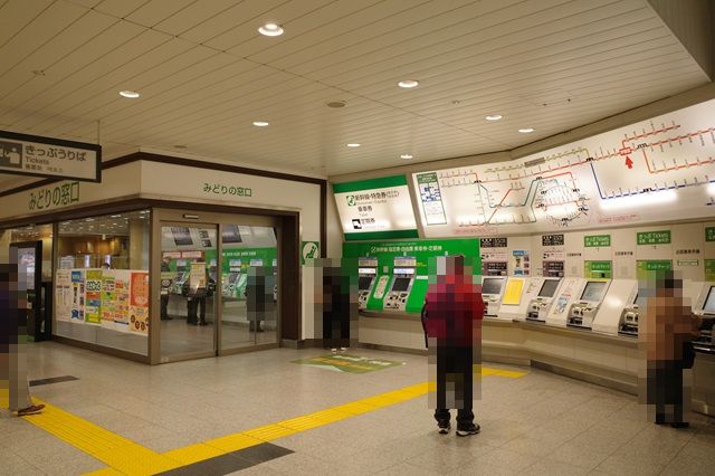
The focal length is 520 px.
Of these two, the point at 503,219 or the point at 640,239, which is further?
the point at 503,219

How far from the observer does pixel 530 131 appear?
7.50 metres

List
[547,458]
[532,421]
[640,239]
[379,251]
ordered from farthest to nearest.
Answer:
1. [379,251]
2. [640,239]
3. [532,421]
4. [547,458]

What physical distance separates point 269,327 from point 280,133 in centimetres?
456

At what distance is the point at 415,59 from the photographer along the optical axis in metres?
4.86

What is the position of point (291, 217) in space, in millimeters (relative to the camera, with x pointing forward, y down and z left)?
(10664, -422, 1356)

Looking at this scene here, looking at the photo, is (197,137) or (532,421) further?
(197,137)

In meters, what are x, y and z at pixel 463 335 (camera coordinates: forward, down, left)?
(5.01, 0.94, -1.01)

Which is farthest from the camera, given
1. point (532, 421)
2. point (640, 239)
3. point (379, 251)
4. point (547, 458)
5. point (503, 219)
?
point (379, 251)

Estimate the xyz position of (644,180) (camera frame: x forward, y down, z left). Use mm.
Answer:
(6609, -728, -3624)

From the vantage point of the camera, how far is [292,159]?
9516 mm

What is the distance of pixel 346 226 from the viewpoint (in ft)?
37.1

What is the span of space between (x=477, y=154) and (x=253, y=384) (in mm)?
5206

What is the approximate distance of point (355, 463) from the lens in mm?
4316

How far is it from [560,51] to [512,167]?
13.1 ft

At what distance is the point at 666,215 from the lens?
6453mm

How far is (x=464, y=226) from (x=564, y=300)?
244 centimetres

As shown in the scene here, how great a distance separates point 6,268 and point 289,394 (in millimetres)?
3527

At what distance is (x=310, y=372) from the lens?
7996 mm

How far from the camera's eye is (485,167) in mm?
8859

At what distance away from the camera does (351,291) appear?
1059cm

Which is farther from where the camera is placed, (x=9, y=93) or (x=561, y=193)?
(x=561, y=193)

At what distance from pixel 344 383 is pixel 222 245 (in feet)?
12.7
